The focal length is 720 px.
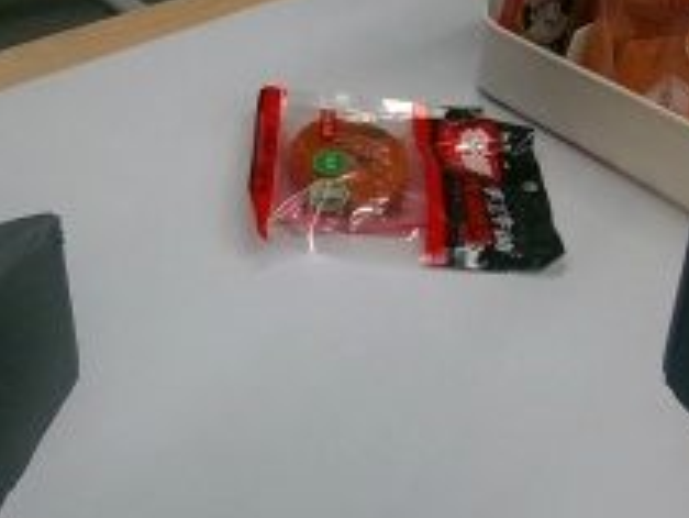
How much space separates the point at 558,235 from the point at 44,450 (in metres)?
0.250

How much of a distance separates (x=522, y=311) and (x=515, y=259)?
3.0 centimetres

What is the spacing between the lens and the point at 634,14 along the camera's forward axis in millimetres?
375

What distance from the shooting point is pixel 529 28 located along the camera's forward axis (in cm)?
40.9

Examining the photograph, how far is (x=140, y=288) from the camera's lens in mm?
309

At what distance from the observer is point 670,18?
1.221 ft

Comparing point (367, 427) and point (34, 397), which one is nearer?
point (34, 397)

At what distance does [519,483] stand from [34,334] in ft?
0.716

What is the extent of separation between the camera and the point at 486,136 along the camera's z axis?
39.7 centimetres

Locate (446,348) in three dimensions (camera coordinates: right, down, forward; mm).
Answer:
(43, 38, 304)

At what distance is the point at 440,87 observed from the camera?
1.495 ft

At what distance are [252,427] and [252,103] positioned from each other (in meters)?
0.218

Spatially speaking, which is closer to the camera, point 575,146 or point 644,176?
point 644,176

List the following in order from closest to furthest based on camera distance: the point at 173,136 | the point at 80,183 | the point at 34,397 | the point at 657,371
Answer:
the point at 34,397, the point at 657,371, the point at 80,183, the point at 173,136

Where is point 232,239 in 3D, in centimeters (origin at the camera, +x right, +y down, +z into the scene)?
(-5.3, -0.9, 33.7)

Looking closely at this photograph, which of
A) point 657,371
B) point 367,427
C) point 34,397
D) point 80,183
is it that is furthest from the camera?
point 80,183

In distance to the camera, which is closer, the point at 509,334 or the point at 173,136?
the point at 509,334

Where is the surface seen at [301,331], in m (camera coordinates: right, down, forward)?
(-0.018, 0.031, 0.302)

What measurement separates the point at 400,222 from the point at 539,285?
0.234 feet

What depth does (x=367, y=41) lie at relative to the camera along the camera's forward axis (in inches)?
19.26

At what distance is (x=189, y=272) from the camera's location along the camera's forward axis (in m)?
0.319

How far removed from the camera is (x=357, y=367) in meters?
0.291

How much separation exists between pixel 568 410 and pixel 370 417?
8.1 cm
